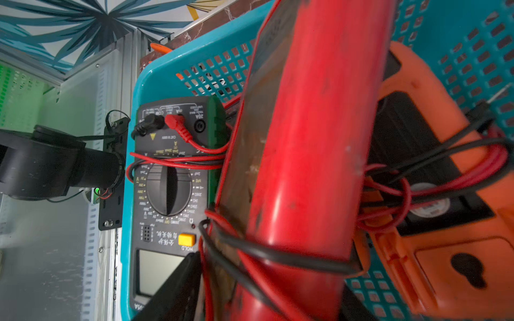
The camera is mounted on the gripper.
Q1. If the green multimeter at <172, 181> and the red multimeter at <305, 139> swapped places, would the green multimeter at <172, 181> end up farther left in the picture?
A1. no

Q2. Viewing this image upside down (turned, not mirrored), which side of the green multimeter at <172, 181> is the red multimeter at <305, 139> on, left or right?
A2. left

